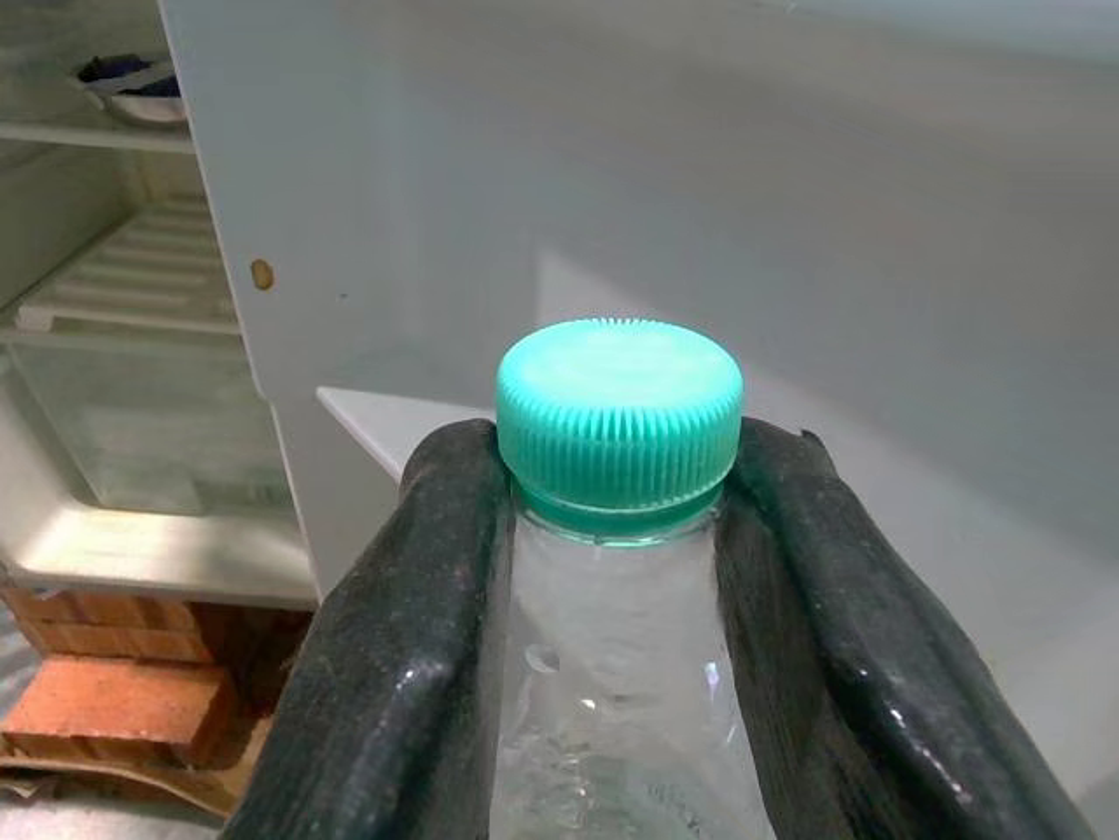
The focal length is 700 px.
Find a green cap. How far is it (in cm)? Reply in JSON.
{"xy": [616, 420], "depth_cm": 7.2}
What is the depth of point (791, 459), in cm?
7.9
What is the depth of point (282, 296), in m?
0.323
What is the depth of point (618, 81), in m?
0.212
